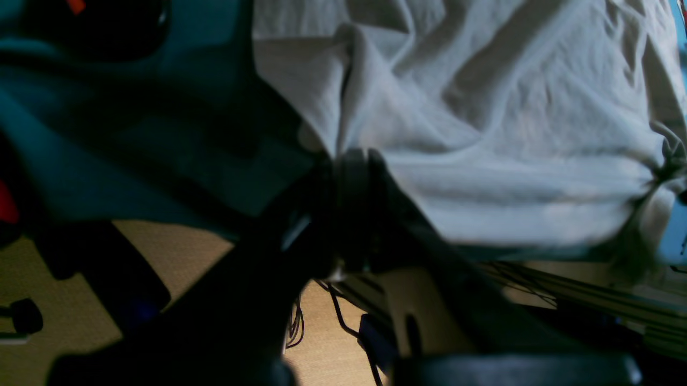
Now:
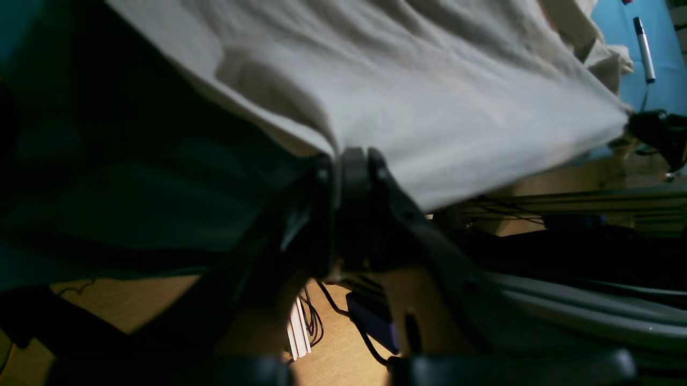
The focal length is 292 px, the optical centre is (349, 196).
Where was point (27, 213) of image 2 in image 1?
[146, 137]
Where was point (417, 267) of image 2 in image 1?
on the gripper
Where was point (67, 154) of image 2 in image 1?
[205, 89]
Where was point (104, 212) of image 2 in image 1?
[219, 162]
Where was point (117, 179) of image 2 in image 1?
[242, 132]
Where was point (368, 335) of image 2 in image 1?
[377, 367]
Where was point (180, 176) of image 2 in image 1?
[301, 149]
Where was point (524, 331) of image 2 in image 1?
on the gripper
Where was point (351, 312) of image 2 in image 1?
[362, 334]
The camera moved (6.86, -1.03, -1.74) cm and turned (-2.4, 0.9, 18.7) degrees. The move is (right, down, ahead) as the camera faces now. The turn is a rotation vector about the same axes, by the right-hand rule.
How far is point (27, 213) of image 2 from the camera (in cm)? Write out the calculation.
Match in image 1: (146, 137)
Lens distortion: too large to triangulate
Depth by eye ≈ 15.2 cm
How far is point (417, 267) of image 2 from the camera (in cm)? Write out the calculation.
Match in image 1: it moves with the camera, so can't triangulate
Depth by eye ≈ 7.0 cm
